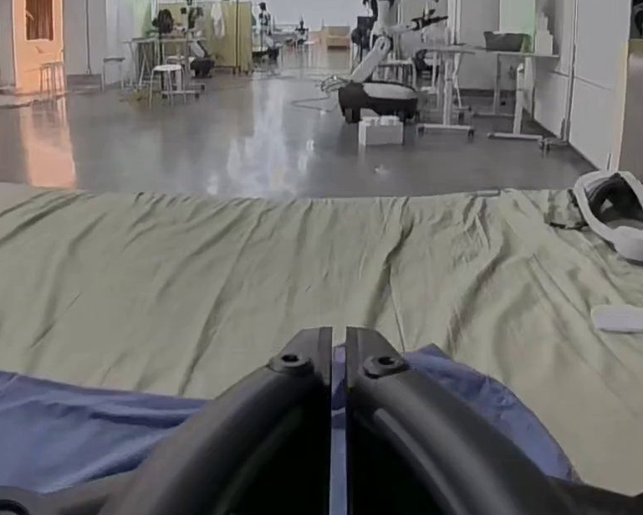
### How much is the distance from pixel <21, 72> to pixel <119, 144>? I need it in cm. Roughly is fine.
407 centimetres

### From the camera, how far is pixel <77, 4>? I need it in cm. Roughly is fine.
570 centimetres

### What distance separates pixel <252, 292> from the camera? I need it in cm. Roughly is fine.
71 centimetres

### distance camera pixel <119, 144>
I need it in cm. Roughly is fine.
365 centimetres

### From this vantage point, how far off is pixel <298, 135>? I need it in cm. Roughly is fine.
379 centimetres

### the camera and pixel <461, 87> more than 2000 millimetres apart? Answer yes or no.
yes

